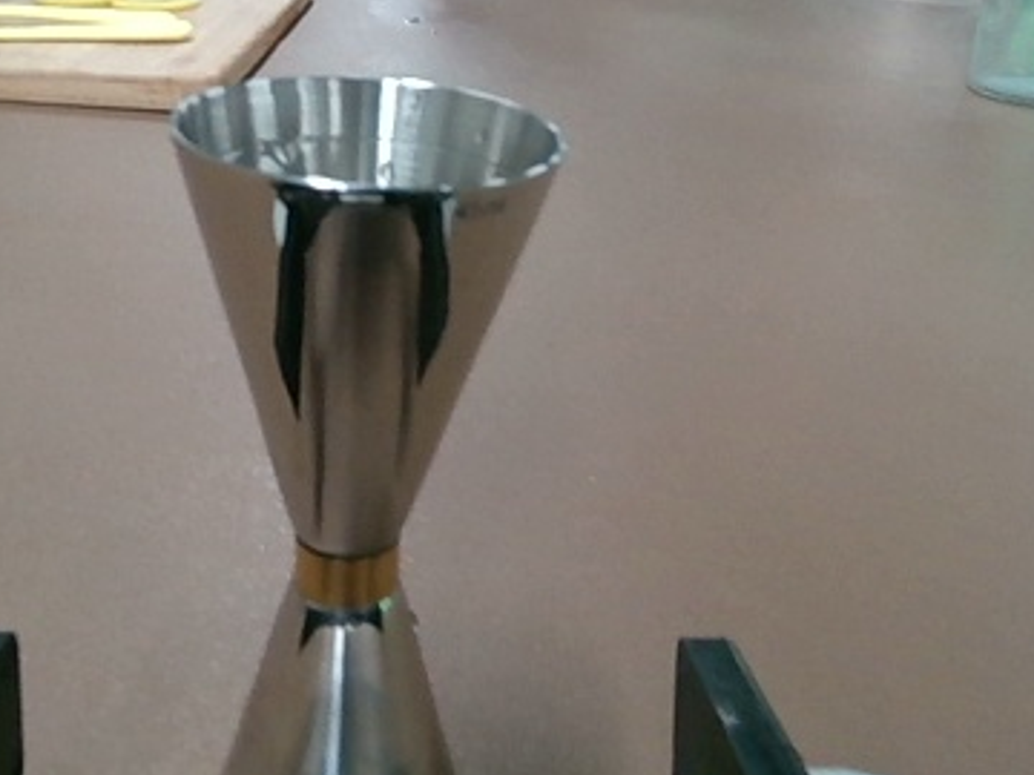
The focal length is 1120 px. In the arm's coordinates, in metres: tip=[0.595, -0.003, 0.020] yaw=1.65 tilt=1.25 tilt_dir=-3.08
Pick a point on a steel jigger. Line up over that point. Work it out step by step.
Steel jigger: at (351, 483)
Spot straight below the gripper: (353, 656)
Error right in the picture ~ 0.000 m
Error up in the picture ~ -0.013 m (as if seen from straight overhead; perspective puts the point's pixel above the landing spot)
Picture right, in the arm's axes = (cos(yaw), sin(yaw)) = (cos(1.65), sin(1.65)) = (-0.079, 0.997)
Picture up, in the arm's axes = (-sin(yaw), cos(yaw)) = (-0.997, -0.079)
Move = error right * picture right + error up * picture up = 0.000 * (-0.079, 0.997) + (-0.013) * (-0.997, -0.079) = (0.013, 0.001) m
New position = tip + move = (0.595, -0.003) + (0.013, 0.001) = (0.608, -0.002) m
Length of the move = sqrt(0.013**2 + 0.001**2) = 0.013 m
Lined up already (within 0.02 m)? 0.013 < 0.02, so yes
